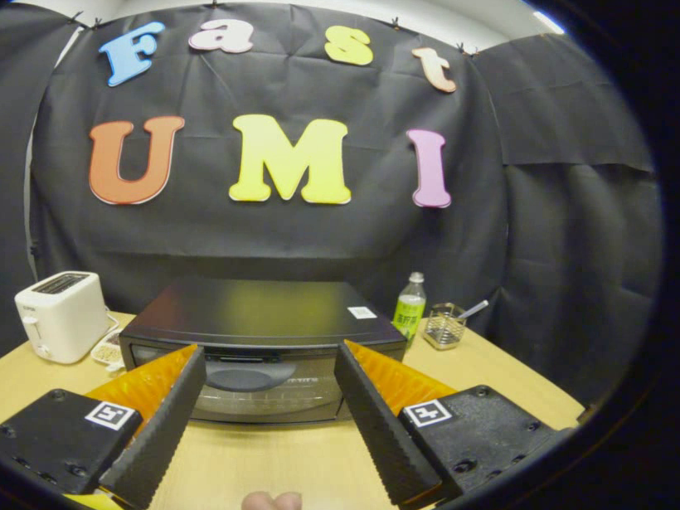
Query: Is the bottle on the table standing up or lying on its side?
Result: Standing upright
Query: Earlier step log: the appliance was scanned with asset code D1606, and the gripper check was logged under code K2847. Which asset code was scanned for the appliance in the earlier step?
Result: D1606
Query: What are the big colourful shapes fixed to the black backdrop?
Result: They are large letters of the alphabet.
Query: Relative to the camera, is the green-labelled bottle at [410, 308] farther off than the black toaster oven at [264, 318]?
Result: yes
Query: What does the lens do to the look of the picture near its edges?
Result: Fisheye curve with dark corners
Query: How much farther than the white slot toaster at [61, 315] is the spot at [108, 351] from the camera? No need to be exact.
Result: 85 millimeters
